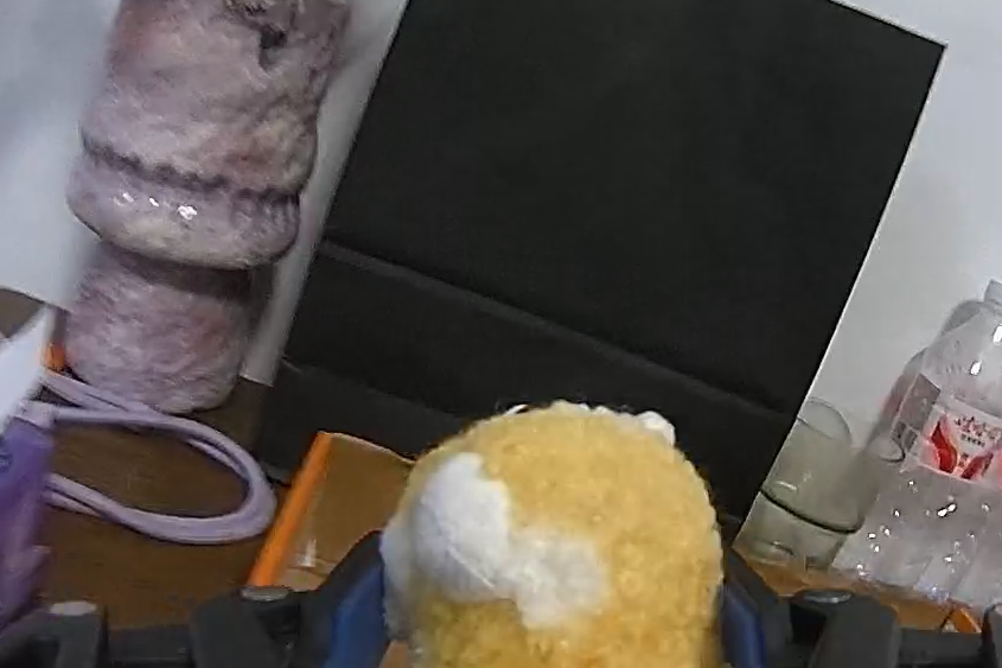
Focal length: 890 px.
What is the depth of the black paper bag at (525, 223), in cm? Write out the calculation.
Actual span ≈ 24.8 cm
Endpoints: (348, 153), (828, 344)
Apparent span = √((828 − 348)² + (344 − 153)²) = 517 px
Depth = focal length × actual span / apparent span = 890 × 24.8 / 517 = 42.7 cm
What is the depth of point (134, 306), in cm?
42.9
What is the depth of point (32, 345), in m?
0.249
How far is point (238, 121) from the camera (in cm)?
39.7
